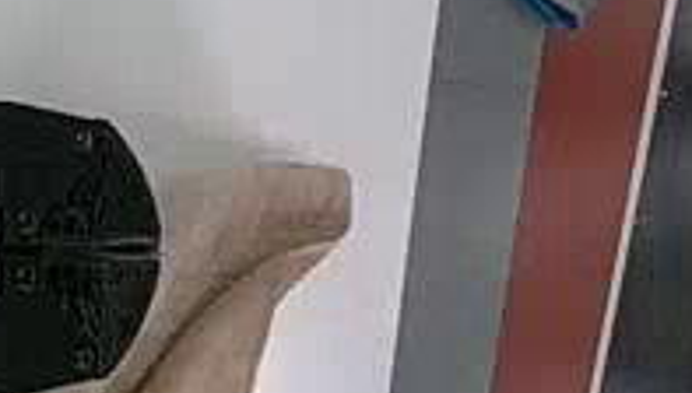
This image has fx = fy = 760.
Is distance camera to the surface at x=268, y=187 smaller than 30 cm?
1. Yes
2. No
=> 2
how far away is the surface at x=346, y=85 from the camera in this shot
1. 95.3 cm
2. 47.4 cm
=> 2
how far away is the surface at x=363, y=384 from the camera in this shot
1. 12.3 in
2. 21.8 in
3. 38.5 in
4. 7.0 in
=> 2
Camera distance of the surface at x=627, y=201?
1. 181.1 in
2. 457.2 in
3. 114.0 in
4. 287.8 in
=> 3
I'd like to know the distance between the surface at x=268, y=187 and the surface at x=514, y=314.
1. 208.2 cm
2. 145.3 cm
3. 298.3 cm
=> 1
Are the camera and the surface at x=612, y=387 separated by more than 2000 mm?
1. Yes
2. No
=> 1
